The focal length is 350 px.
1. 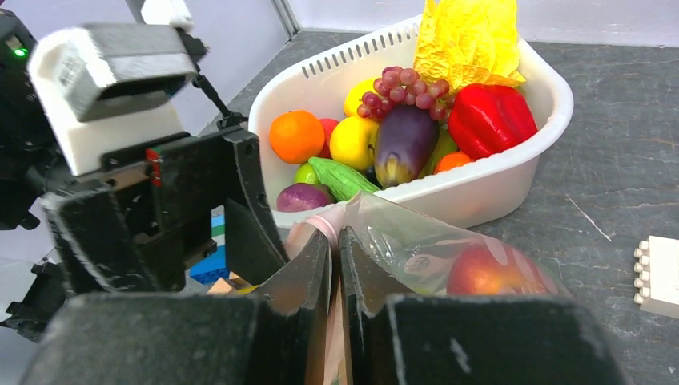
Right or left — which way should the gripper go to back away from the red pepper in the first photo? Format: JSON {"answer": "left"}
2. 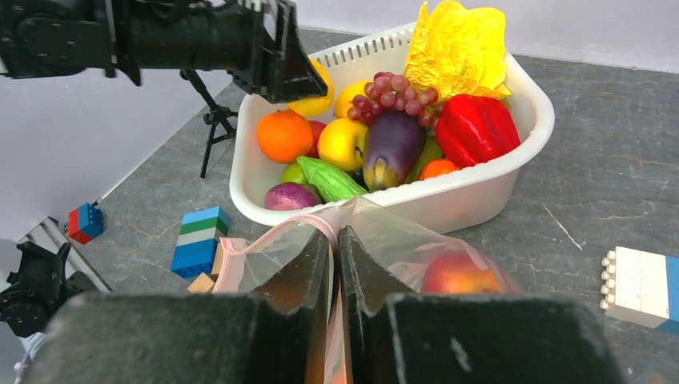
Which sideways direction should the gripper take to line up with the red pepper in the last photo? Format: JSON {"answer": "right"}
